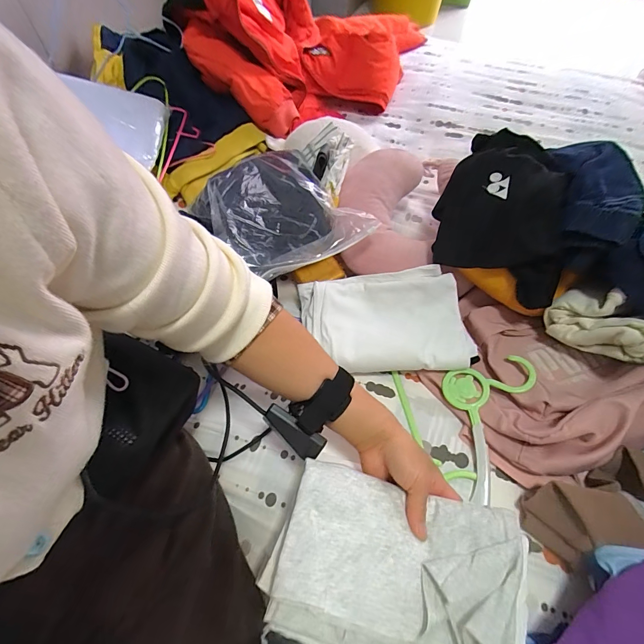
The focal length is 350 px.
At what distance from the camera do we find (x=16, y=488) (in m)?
0.162

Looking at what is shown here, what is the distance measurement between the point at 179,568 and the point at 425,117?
1007mm

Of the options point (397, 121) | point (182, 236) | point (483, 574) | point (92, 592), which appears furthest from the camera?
point (397, 121)

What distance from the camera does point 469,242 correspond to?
1.665 ft

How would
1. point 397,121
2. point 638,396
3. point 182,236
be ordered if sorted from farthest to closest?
point 397,121
point 638,396
point 182,236

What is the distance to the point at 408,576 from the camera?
11.99 inches

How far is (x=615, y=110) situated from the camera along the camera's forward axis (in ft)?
3.084

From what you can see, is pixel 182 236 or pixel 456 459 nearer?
pixel 182 236

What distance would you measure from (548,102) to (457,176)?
2.412 feet

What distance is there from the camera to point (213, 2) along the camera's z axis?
606 millimetres

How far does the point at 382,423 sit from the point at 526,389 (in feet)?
0.726

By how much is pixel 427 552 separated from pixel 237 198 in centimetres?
47.6

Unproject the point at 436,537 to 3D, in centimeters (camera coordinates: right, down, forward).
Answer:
(10.8, 20.4, 33.1)

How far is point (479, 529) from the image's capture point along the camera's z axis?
0.323 m

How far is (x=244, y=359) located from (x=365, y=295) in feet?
0.793

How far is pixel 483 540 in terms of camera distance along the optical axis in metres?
0.317

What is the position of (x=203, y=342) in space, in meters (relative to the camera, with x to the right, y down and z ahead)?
(-0.099, 0.017, 0.292)

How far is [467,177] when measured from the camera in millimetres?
507

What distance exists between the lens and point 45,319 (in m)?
0.156

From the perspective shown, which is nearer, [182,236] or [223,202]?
[182,236]

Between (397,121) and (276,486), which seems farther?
(397,121)

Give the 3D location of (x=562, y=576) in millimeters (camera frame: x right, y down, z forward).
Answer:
(257, 271, 373)

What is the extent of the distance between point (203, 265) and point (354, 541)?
26.6 cm
